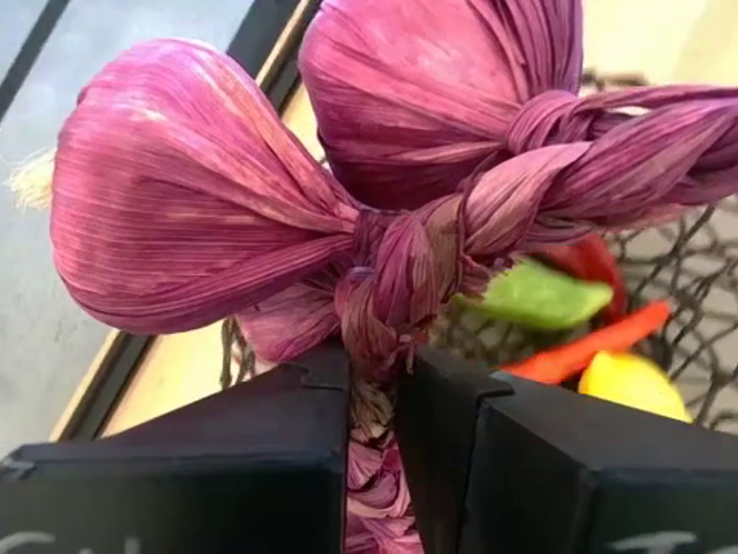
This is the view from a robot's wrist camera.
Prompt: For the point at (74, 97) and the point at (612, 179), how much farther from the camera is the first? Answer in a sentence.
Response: It's 129.5 cm deeper.

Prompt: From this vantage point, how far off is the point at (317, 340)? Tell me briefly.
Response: 10.3 cm or so.

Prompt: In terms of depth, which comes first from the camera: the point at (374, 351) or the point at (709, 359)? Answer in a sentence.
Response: That's the point at (374, 351).

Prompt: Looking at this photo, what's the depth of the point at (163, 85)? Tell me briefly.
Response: 8.4 cm or so.

